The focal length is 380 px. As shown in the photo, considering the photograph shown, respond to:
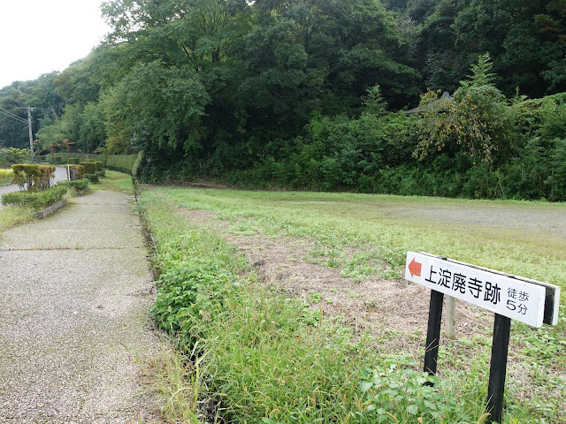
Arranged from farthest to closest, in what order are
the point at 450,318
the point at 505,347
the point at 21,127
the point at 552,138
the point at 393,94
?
the point at 21,127 > the point at 393,94 > the point at 552,138 > the point at 450,318 > the point at 505,347

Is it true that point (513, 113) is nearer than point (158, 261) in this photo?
No

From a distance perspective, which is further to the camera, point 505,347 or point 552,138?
point 552,138

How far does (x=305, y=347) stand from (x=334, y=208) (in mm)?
7391

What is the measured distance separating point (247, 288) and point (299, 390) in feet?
3.80

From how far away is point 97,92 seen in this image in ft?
158

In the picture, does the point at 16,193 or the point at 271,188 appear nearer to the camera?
the point at 16,193

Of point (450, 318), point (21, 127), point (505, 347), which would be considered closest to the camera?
point (505, 347)

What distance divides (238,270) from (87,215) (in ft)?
22.4

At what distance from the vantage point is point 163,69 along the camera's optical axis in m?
17.4

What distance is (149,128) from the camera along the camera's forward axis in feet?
64.0

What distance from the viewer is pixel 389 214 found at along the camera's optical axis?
8023 mm

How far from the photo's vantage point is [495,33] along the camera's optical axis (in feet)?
61.1

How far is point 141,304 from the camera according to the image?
3244mm

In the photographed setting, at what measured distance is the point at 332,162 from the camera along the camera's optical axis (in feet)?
51.2

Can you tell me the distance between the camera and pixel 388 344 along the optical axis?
6.94 feet

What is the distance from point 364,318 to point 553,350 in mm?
1003

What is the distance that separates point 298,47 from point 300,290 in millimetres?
15866

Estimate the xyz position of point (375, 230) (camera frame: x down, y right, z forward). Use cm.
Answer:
(27, 134, 550)

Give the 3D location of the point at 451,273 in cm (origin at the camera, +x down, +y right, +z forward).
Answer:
(25, 69, 155)

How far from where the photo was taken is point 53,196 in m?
9.76

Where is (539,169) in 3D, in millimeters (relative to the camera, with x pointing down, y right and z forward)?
(-1233, 7386, 10945)

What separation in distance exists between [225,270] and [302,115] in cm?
1714
